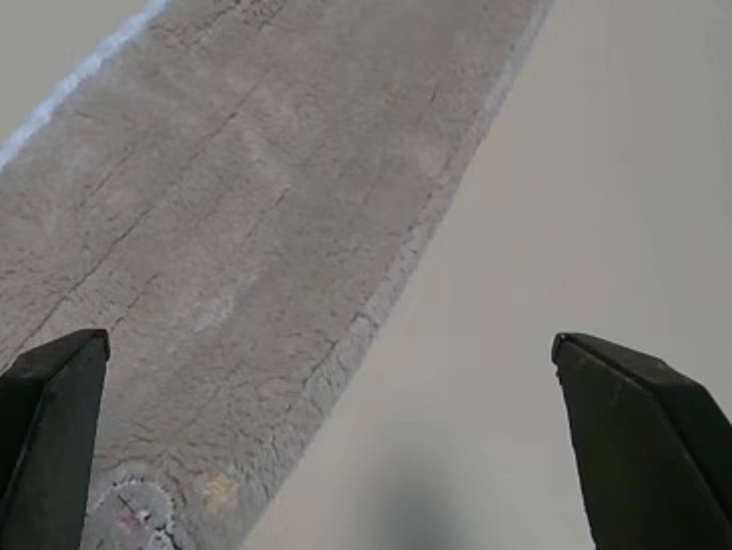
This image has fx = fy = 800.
If I'm looking through this camera, how far away is the small embroidered logo located at (141, 538)? I need it in cm.

16.0 cm.

Tell me how far into the scene the spot at (325, 516) sits, measured from the camera. I need it in cm.

17.5 cm.

Could you estimate how far the spot at (35, 267) is from the camera? I need it in cm.

19.4 cm.

I want to know how far the spot at (27, 430) is from the camera. I need it in cm.

8.7 cm.

Along the viewing direction, how far away is the spot at (295, 115)? I need it in cm.

23.4 cm.

Give the depth of the spot at (400, 394) relative to the camera. I need it in cm.

19.5 cm.

Depth to the spot at (610, 300), please. I need it in cm.

22.1 cm.

